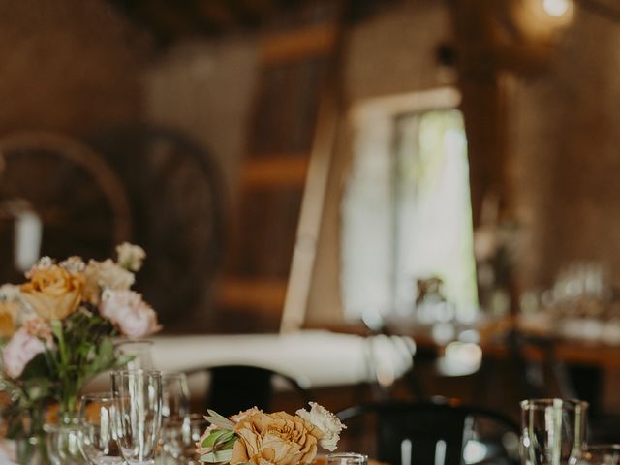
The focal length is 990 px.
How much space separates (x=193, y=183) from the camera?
9.25m

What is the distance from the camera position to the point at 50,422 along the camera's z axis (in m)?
2.05

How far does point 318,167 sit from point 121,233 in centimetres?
227

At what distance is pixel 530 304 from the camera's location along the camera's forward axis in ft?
19.8

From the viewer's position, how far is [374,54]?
780cm

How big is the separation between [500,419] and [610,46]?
180 inches

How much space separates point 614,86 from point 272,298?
310 centimetres

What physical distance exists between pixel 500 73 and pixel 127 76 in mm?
4514

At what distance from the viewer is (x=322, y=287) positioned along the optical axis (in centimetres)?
786

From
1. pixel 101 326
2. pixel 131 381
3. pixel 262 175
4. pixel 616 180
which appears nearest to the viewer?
pixel 131 381

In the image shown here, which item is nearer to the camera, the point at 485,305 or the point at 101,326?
the point at 101,326

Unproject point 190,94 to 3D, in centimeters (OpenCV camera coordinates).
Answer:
(-116, -134, 959)

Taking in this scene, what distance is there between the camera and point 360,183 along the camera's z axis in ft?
25.6

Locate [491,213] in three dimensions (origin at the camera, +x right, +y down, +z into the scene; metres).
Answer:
(1.24, -0.13, 6.73)

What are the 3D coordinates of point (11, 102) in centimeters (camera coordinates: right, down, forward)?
(-268, -117, 885)

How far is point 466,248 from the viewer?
7.20 m

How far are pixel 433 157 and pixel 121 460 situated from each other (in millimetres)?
6001

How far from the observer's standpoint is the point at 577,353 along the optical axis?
14.9ft

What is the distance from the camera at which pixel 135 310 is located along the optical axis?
1.97 m

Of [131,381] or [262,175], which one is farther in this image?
[262,175]

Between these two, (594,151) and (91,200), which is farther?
(91,200)

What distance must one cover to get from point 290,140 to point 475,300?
7.07ft

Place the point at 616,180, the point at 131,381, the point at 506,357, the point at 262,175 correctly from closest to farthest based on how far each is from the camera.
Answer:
1. the point at 131,381
2. the point at 506,357
3. the point at 616,180
4. the point at 262,175
